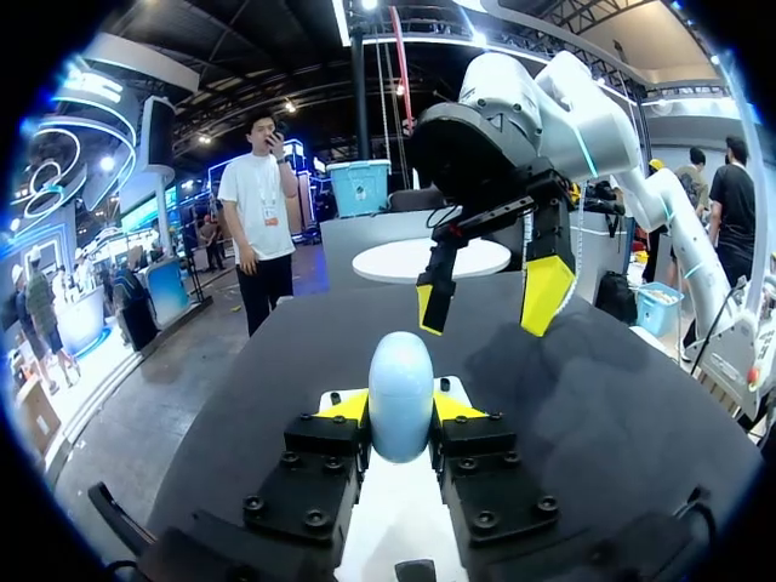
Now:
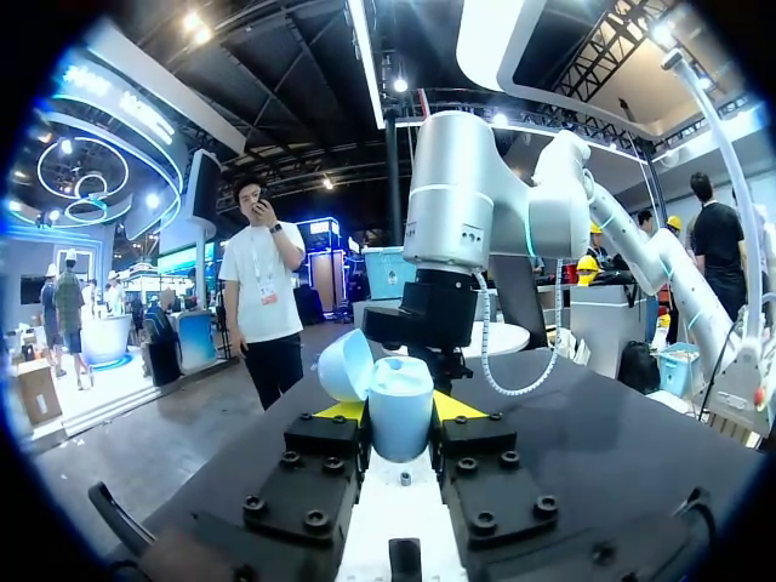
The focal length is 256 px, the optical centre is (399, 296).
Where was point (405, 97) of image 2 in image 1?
[374, 14]
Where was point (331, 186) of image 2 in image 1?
[293, 109]
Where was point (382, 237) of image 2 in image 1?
[349, 154]
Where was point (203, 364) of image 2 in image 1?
[177, 313]
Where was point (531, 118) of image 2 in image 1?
[514, 40]
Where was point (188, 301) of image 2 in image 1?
[154, 253]
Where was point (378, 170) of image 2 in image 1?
[344, 89]
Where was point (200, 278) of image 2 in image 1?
[164, 226]
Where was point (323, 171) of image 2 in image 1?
[284, 95]
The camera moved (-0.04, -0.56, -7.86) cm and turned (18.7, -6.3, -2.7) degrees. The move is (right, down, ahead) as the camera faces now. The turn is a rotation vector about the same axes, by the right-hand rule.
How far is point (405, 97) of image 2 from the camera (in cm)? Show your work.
Match in image 1: (374, 14)
Lens distortion: too large to triangulate
Estimated depth ~ 246.2 cm
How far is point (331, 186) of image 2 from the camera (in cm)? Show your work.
Match in image 1: (293, 109)
Lens distortion: too large to triangulate
Estimated depth ~ 556.6 cm
